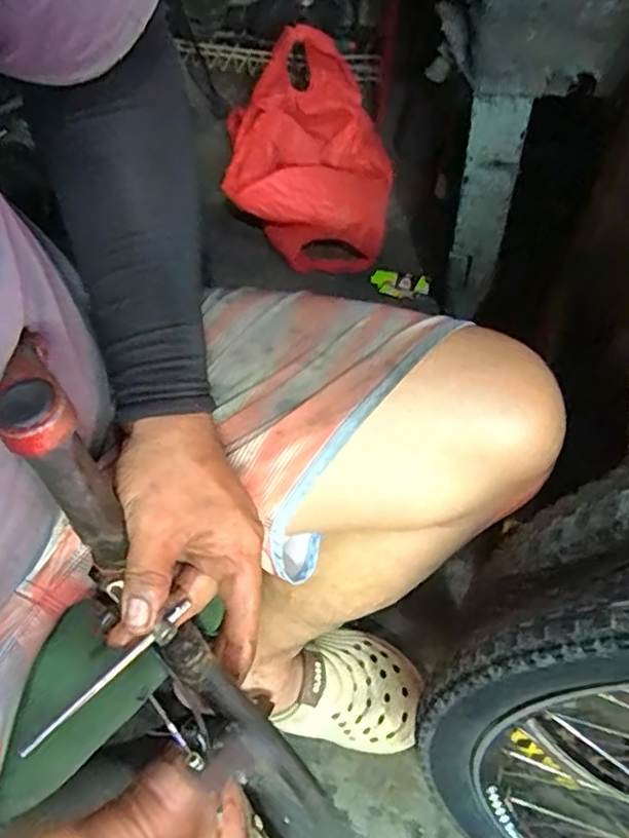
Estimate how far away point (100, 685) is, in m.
0.357
